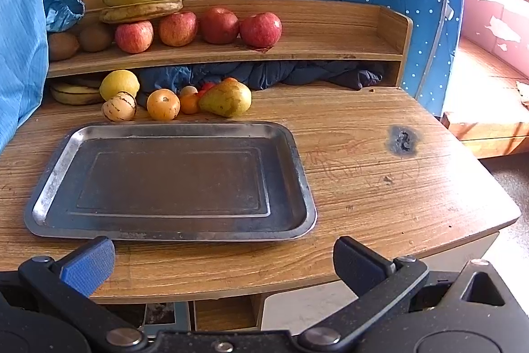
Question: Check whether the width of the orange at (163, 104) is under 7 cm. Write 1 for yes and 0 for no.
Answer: 1

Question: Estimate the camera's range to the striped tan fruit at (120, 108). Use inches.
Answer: 18.0 in

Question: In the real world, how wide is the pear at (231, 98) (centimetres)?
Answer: 6.7 cm

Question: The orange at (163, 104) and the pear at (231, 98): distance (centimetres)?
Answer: 9.5 cm

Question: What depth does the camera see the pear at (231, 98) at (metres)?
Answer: 0.469 m

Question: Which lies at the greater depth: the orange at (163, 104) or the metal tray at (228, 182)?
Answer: the orange

